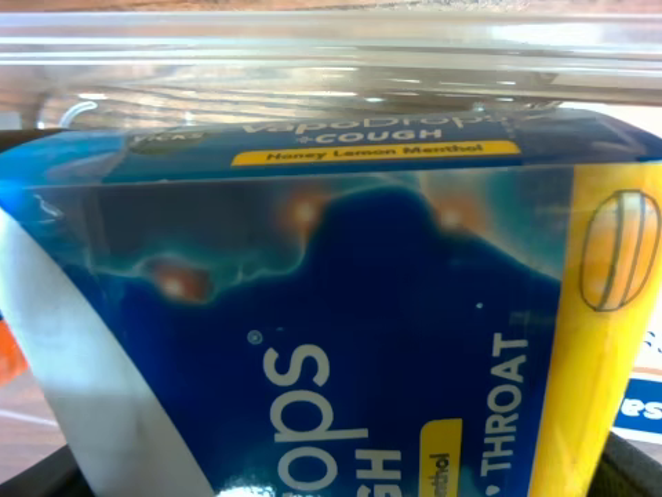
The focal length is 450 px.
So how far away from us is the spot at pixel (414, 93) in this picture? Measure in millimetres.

170 millimetres.

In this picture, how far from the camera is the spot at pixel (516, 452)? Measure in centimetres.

6 centimetres.

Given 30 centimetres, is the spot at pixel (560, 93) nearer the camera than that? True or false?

True.

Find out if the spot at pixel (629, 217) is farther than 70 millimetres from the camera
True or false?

False.

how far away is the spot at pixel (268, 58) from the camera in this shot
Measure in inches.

7 inches.

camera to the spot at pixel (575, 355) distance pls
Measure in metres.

0.05 metres.

